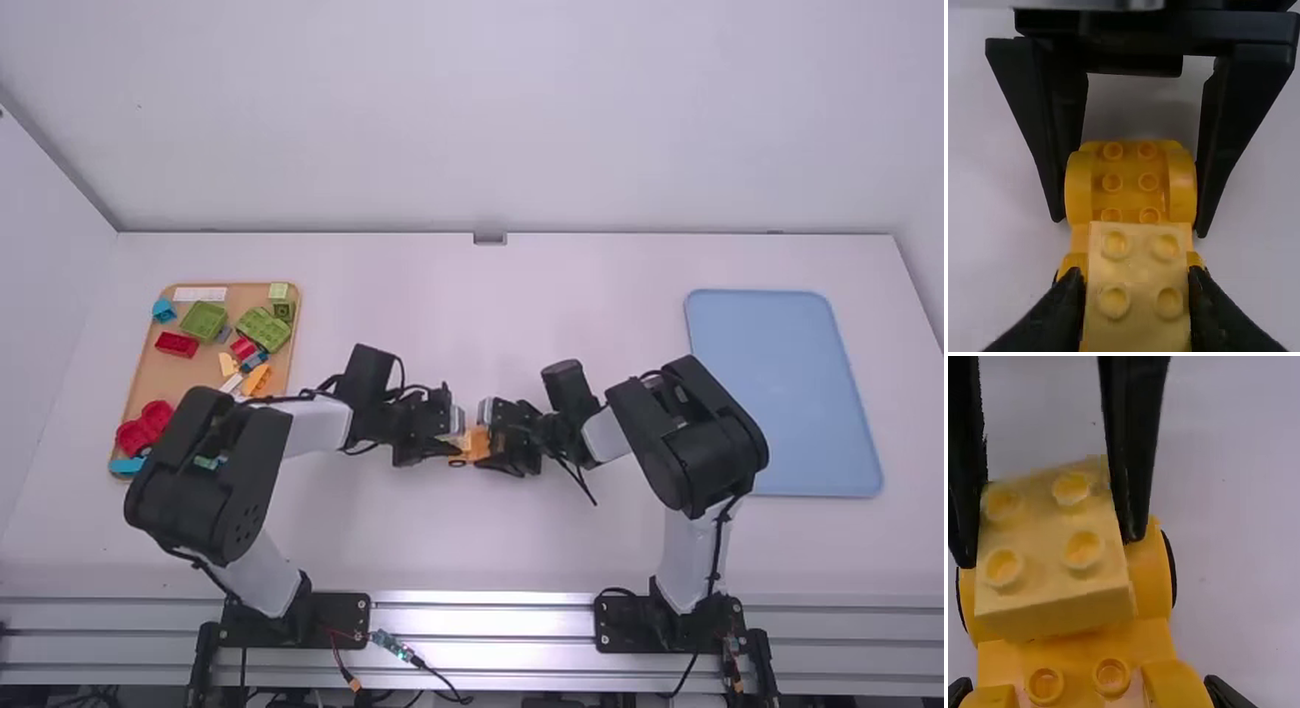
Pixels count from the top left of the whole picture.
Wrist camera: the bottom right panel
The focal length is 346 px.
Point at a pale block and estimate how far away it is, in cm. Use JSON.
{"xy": [1051, 553], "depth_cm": 7.2}
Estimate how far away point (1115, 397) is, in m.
0.064
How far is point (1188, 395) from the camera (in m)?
0.177
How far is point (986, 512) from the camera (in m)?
0.078
